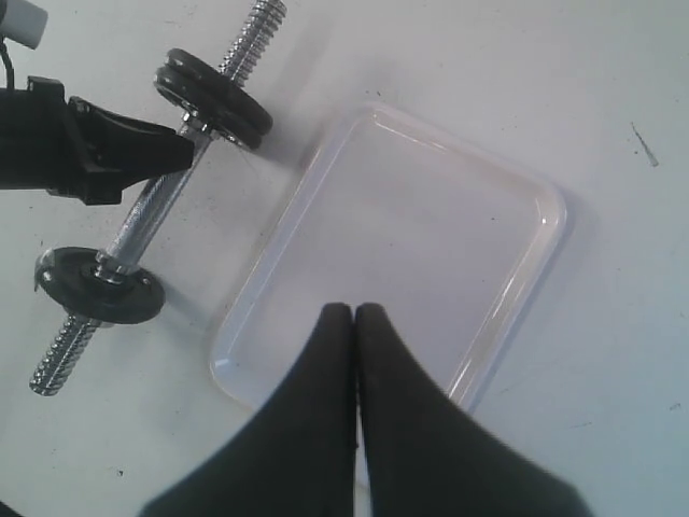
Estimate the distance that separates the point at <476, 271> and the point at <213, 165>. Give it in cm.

24.8 centimeters

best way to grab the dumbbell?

By the bare middle of the bar

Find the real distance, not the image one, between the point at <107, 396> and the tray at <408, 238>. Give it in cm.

28.8 centimeters

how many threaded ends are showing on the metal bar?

Two

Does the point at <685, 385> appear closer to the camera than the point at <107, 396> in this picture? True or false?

true

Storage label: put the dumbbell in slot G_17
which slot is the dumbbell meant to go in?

G_17

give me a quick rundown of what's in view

A dumbbell with a metal bar and black plates lies on a pale surface, with a black gripper-like part at its handle. Next to it is an empty, pale, shallow tray. Dark gripper fingers show at the bottom edge.

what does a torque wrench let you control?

How tightly a fastener is turned

